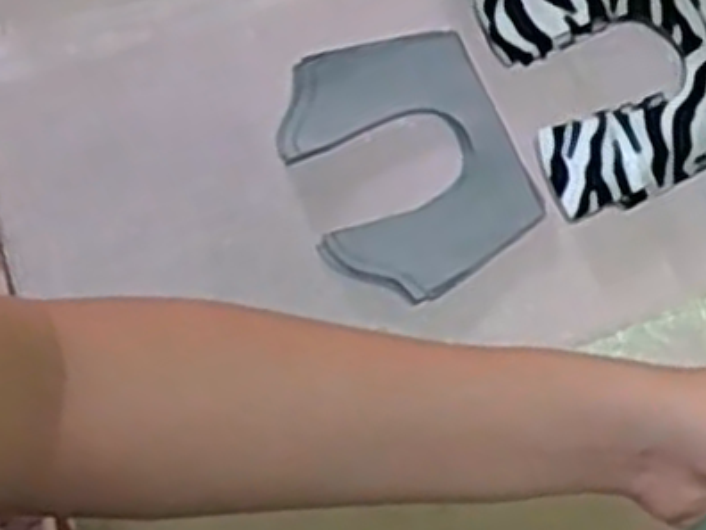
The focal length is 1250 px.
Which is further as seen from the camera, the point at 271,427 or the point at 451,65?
the point at 451,65

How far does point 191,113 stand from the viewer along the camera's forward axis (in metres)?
0.71

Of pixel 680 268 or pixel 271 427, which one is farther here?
pixel 680 268

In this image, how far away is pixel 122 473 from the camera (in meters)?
0.41

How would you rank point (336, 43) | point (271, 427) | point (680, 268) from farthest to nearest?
point (336, 43) > point (680, 268) > point (271, 427)

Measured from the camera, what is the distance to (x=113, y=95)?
2.347ft

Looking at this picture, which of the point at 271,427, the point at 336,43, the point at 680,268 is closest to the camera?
the point at 271,427

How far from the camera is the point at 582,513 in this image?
0.60m

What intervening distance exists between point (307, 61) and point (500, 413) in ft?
1.16

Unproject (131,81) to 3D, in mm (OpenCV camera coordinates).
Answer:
(-124, -104, 720)

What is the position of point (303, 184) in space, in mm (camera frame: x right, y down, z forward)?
(-26, -43, 682)

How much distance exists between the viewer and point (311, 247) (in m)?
0.67

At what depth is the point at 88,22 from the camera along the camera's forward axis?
73.7cm

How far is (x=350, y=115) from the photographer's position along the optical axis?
27.36 inches

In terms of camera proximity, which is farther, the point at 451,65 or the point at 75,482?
the point at 451,65

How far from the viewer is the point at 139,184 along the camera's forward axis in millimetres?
689

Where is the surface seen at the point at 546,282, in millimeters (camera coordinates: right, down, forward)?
(102, 10, 655)

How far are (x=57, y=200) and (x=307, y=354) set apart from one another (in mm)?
317

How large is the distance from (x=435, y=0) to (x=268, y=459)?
15.22 inches

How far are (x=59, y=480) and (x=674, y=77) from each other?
0.42 meters

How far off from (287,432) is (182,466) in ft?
0.11

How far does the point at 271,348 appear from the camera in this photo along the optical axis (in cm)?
40.7

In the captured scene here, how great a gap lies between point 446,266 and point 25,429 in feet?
1.00
